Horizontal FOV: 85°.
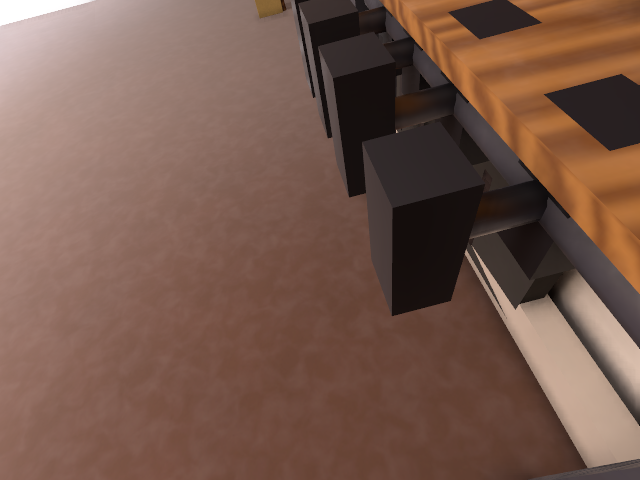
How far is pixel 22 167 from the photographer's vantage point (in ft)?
4.761

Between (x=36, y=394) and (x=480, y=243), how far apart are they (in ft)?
3.584

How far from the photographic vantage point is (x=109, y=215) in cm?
118.1

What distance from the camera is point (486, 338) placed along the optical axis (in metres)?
0.745

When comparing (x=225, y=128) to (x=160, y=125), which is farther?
(x=160, y=125)

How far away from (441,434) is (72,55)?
8.902 feet

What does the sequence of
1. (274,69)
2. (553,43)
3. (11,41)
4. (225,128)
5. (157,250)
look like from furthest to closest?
(11,41) → (274,69) → (225,128) → (157,250) → (553,43)

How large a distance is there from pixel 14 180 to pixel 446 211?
5.802ft

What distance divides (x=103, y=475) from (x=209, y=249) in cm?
55.8

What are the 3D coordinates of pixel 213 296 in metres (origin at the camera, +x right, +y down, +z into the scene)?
(-0.280, 0.148, 0.919)

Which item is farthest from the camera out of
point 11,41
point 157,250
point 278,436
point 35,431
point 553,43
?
point 11,41

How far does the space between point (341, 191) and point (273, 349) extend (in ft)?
1.681

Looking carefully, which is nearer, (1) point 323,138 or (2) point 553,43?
(2) point 553,43

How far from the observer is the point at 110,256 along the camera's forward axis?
106.6cm

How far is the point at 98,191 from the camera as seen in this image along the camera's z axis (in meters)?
1.270

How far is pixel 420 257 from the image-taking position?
271 mm

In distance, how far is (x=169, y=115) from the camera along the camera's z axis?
1.513 metres

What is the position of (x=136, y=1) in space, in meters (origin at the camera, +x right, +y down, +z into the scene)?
(-1.349, -1.753, 2.573)

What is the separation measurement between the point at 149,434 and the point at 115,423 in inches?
3.56

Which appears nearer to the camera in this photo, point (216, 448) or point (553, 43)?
point (553, 43)

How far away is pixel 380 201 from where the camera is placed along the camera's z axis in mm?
251

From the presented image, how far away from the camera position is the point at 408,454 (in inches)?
25.34

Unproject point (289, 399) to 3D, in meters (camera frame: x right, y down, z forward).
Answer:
(-0.064, 0.335, 0.735)
